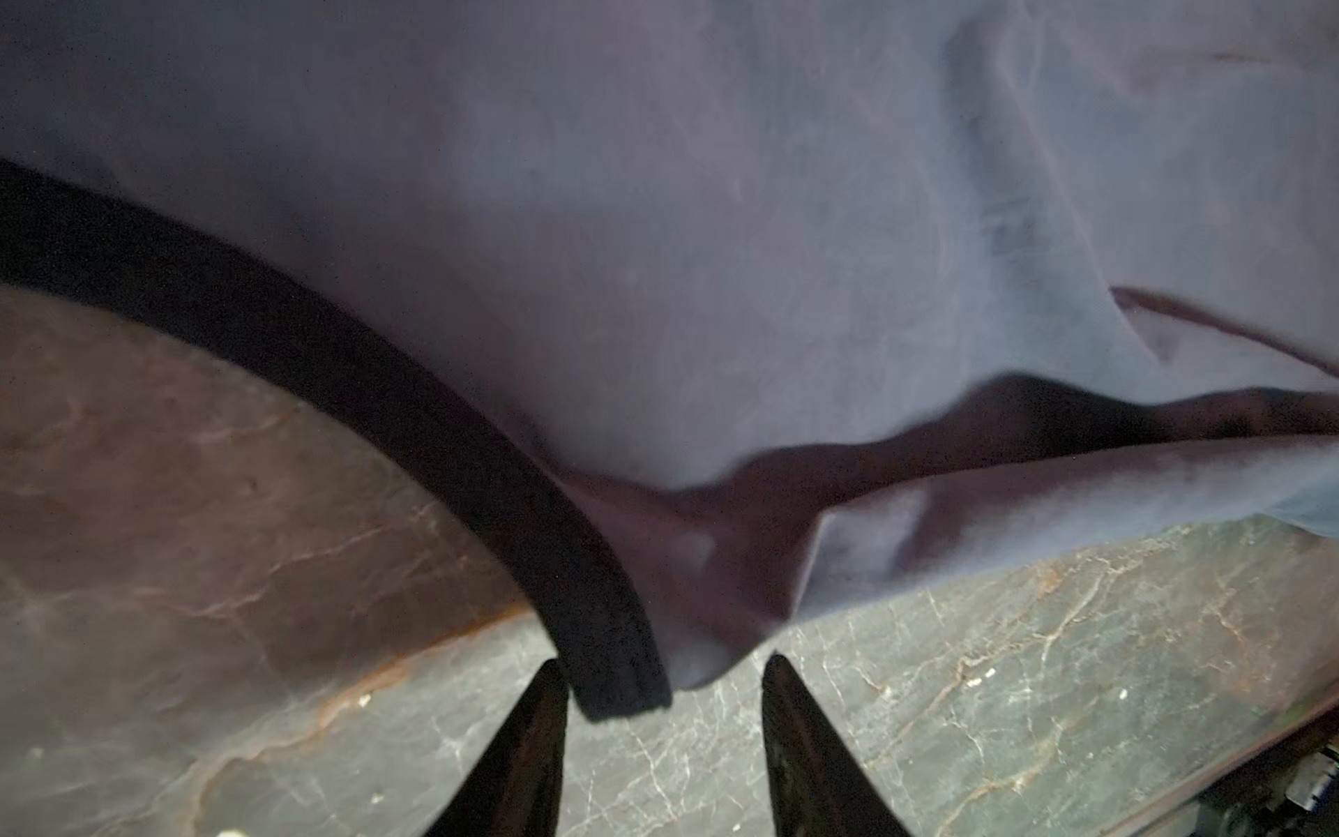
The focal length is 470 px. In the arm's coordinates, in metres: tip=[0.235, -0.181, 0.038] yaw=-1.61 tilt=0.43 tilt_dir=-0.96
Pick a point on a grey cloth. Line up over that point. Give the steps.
Grey cloth: pixel (881, 289)
Spot straight below the gripper: (632, 609)
Offset right in the image ≈ 0.063 m
Offset up in the image ≈ 0.073 m
Image right, in the arm's axes = (cos(yaw), sin(yaw)) = (cos(-1.61), sin(-1.61)) = (-0.039, -0.999)
Image up, in the arm's axes = (-sin(yaw), cos(yaw)) = (0.999, -0.039)
Move = offset right × image right + offset up × image up = 0.063 × (-0.039, -0.999) + 0.073 × (0.999, -0.039) = (0.070, -0.066) m
New position = tip + move = (0.235, -0.181) + (0.070, -0.066) = (0.305, -0.247) m
Length of the move = √(0.070² + (-0.066)²) = 0.096 m
Lined up before the move (within 0.02 m)? 0.096 ≥ 0.02, so no
